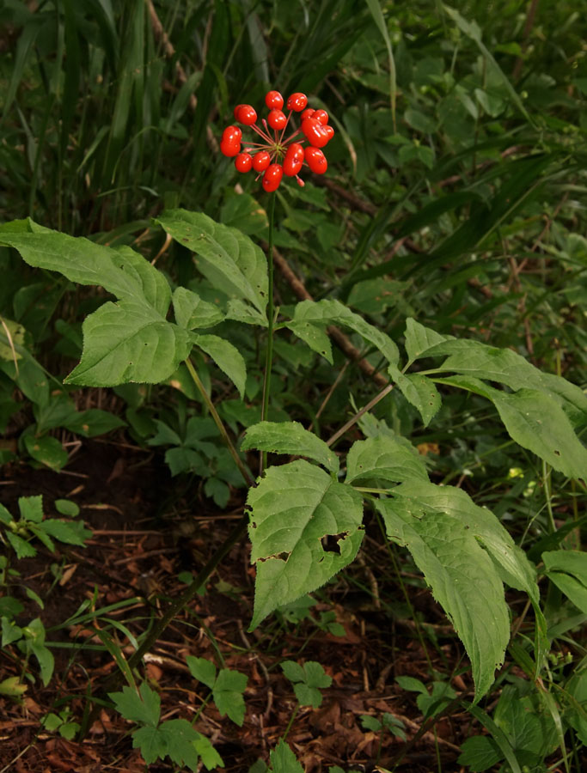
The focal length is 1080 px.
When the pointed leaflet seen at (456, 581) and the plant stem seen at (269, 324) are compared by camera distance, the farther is the plant stem.
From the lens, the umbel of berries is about 24.9 inches away.
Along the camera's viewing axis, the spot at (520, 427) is 25.1 inches out.
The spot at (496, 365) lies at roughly 26.4 inches from the camera.
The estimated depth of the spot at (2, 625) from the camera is 30.3 inches.
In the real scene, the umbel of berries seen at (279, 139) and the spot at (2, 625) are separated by 15.7 inches, point to point.
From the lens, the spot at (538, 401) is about 25.6 inches away.
